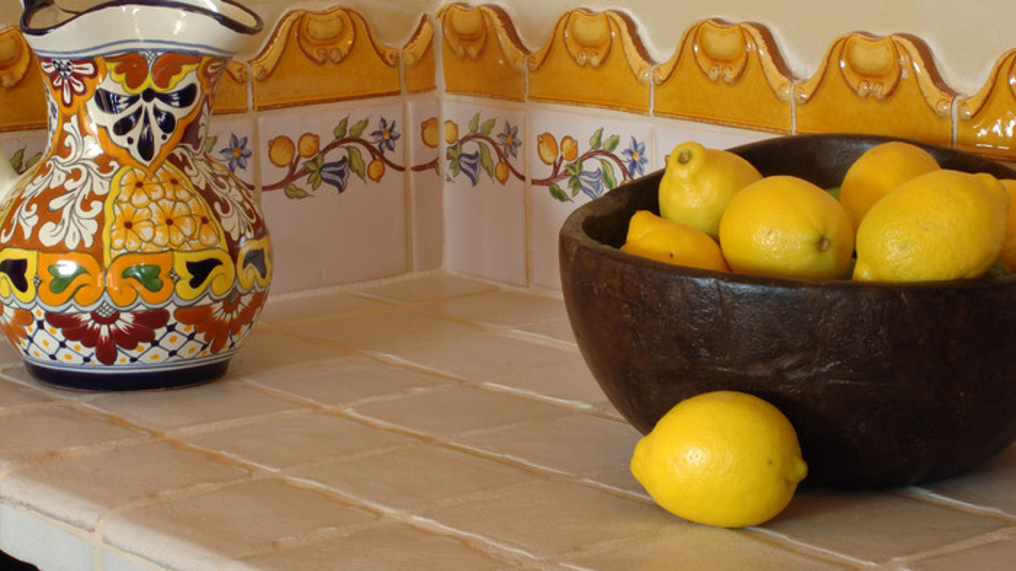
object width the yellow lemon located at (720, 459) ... 0.07 m
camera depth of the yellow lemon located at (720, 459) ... 1.22 m
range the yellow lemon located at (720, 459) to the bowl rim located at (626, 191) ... 0.24 m
